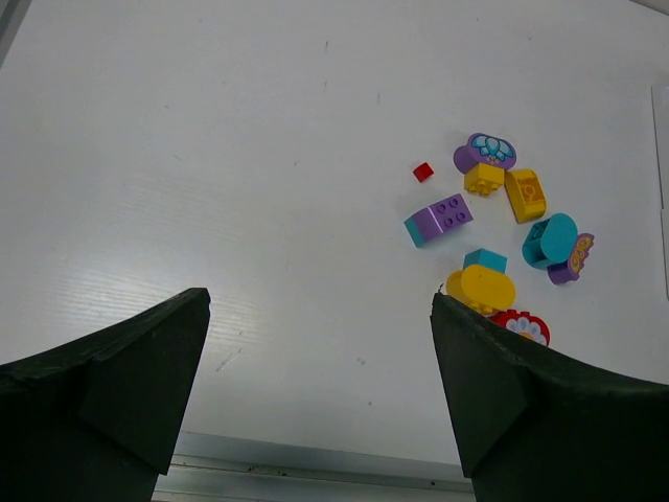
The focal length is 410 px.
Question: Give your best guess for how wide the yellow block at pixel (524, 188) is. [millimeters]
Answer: Approx. 40 mm

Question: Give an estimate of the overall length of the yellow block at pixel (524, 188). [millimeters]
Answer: Approx. 58 mm

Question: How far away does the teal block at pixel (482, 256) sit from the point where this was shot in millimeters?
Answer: Approx. 422 mm

